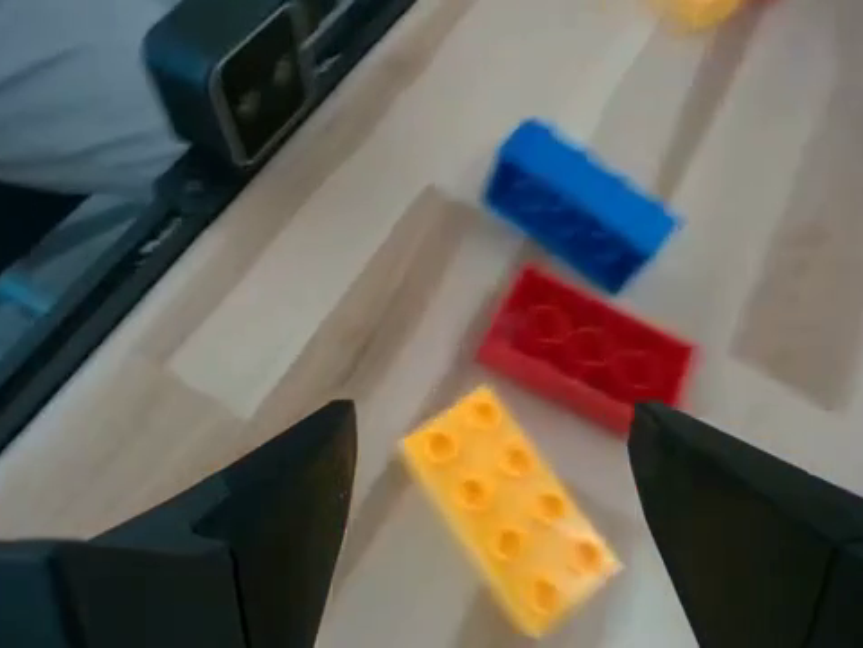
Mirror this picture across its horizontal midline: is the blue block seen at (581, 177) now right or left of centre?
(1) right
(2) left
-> 1
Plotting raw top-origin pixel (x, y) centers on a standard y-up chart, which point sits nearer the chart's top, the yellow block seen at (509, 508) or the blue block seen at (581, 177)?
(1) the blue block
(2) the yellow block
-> 2
